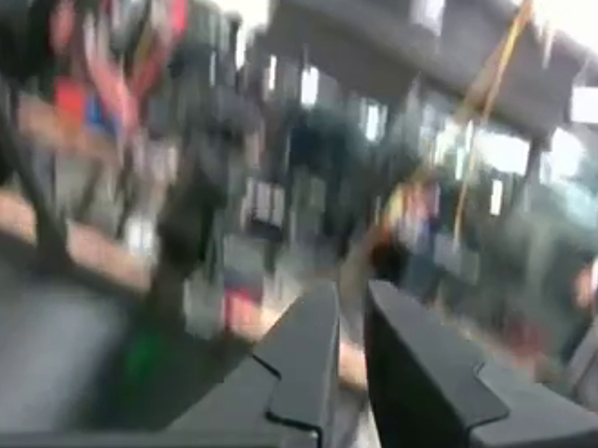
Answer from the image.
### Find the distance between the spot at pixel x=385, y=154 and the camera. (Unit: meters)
4.01

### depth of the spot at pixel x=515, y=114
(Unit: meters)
3.96

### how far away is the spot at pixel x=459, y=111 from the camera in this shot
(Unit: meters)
3.96

